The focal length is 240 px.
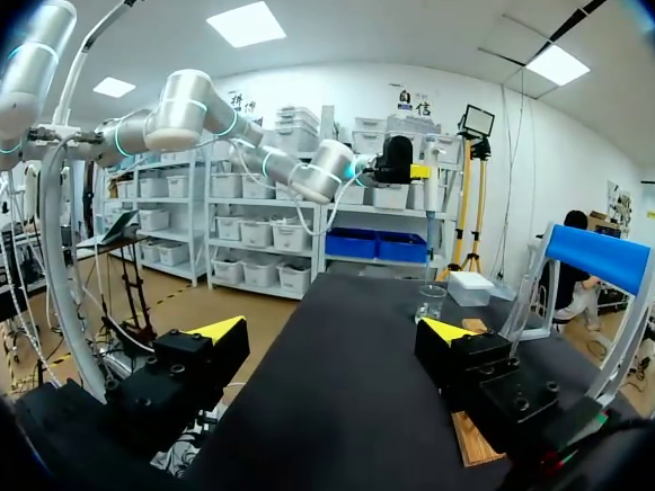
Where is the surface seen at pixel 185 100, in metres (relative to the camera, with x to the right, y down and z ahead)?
(-0.305, -0.303, 0.368)

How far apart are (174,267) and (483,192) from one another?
11.283ft

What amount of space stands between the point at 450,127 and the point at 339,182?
2.216m

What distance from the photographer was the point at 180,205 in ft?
9.074

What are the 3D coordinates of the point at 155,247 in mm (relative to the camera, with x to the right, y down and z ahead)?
(-2224, 42, 2481)

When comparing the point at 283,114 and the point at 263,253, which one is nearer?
the point at 283,114

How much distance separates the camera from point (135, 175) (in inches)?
92.65

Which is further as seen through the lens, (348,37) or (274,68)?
(274,68)

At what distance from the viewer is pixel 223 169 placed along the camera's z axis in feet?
8.086

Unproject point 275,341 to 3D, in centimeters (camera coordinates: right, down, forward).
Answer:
(-9.8, 18.2, 41.7)

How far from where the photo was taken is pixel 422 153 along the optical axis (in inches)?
71.23

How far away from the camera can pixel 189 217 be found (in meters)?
2.155

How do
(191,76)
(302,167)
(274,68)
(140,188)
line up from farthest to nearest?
(140,188)
(274,68)
(302,167)
(191,76)

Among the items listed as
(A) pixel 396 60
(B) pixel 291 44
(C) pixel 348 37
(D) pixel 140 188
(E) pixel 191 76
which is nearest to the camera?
(E) pixel 191 76

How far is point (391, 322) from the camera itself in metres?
0.508

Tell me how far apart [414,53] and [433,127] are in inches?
33.99

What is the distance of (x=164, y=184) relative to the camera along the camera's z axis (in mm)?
2484

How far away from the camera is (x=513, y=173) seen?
201.8 cm

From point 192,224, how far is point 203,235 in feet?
1.123

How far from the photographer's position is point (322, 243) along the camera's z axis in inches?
79.00

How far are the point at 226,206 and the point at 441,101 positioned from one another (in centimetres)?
274.0

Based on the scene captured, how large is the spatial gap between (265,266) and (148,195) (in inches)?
73.92

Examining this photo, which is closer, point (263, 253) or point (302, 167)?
point (302, 167)
